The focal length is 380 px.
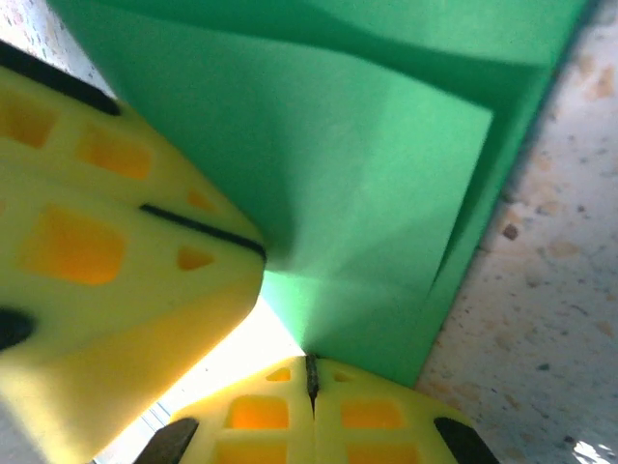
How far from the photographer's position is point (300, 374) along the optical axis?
0.261 feet

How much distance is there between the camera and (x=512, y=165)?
4.6 centimetres

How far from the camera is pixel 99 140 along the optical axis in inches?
2.37

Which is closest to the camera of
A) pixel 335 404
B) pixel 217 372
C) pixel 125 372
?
pixel 125 372

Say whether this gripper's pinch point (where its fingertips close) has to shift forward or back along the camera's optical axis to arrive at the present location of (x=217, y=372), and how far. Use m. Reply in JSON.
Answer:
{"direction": "forward", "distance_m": 0.043}

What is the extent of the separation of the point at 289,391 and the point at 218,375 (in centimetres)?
7.4

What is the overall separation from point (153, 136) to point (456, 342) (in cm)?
6.4

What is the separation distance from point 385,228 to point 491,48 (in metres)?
0.028

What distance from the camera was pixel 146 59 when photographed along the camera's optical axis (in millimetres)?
72

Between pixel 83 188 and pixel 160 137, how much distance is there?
0.023 metres

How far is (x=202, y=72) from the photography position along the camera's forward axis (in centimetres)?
6.7

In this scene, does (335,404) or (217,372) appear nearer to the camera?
(335,404)

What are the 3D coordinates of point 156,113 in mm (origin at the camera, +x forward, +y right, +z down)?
(74, -30, -24)

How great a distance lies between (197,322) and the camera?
55mm

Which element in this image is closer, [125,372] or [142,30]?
[125,372]

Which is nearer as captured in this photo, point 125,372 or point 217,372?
point 125,372

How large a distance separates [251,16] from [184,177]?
0.092 ft

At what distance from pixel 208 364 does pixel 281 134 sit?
103 mm

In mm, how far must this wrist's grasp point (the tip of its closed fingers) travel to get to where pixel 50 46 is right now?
120

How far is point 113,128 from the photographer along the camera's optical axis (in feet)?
0.203

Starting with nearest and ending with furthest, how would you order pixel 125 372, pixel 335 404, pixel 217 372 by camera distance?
1. pixel 125 372
2. pixel 335 404
3. pixel 217 372

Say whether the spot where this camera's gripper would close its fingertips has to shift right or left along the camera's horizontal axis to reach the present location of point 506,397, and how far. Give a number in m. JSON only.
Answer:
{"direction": "right", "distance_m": 0.031}

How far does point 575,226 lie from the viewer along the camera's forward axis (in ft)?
0.148

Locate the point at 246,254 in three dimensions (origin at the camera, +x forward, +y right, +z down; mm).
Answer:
(62, -10, 3)

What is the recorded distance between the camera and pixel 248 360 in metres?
0.116

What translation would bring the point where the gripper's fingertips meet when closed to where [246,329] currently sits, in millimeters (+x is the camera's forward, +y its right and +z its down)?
(15, -20, -8)

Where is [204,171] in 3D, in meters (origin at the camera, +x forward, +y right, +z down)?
(0.073, -0.020, -0.012)
